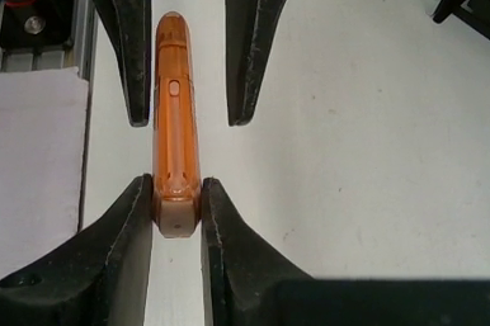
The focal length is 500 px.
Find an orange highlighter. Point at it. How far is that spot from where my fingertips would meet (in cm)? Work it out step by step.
Where the fingertips would meet: pixel (178, 189), depth ≈ 14.9 cm
Orange highlighter: pixel (178, 183), depth ≈ 13.3 cm
Forward = object depth - fingertip depth = 13.3 - 14.9 = -1.6 cm
Right of the fingertips ≈ 0.1 cm
Down from the fingertips ≈ -0.4 cm
Straight-line distance = √(forward² + right² + down²) = √((-1.6)² + 0.1² + (-0.4)²) = 1.7 cm
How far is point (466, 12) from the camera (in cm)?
42.3
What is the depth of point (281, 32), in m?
0.446
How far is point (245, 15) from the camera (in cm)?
15.5
